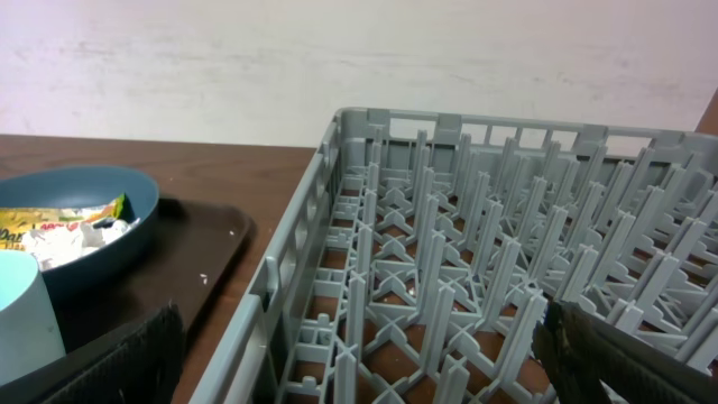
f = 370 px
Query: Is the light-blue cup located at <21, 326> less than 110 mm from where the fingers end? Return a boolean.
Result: false
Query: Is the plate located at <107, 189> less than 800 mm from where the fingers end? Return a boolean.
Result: true
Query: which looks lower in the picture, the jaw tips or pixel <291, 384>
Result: pixel <291, 384>
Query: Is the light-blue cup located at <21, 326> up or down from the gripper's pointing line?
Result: down
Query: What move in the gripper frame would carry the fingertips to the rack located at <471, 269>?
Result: right by 108 mm / down by 130 mm / forward by 212 mm
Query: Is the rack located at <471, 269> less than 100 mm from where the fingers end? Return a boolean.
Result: false
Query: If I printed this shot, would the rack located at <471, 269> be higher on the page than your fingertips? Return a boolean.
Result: true
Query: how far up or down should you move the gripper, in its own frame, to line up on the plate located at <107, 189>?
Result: down by 88 mm
